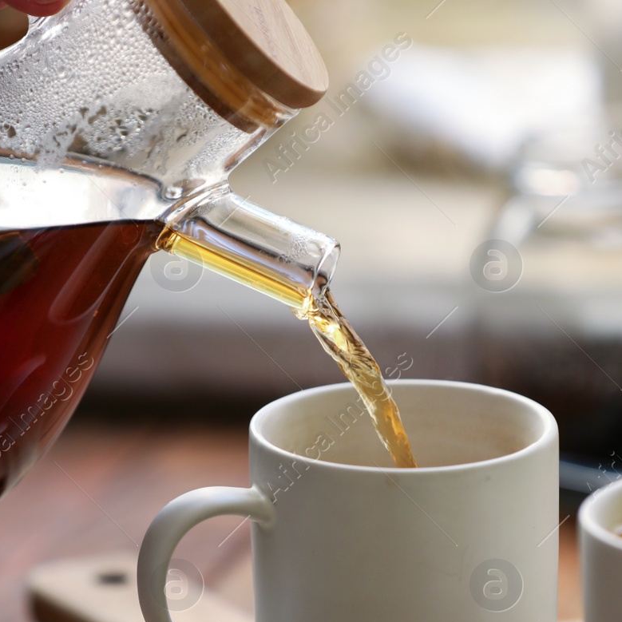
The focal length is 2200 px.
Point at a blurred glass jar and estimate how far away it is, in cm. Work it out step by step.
Pixel: (599, 287)
Endpoints: (596, 465), (609, 108)
Apparent span = √((609 - 596)² + (465 - 108)²) = 357 px
True span ≈ 13.6 cm
Distance = focal length · true span / apparent span = 2200 · 13.6 / 357 = 83.8 cm
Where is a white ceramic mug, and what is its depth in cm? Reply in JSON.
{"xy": [391, 592], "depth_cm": 56.3}
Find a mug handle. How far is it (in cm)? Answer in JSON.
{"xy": [158, 576], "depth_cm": 58.1}
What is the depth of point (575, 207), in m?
0.835
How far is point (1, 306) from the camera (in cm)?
55.4
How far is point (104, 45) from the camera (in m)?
0.551
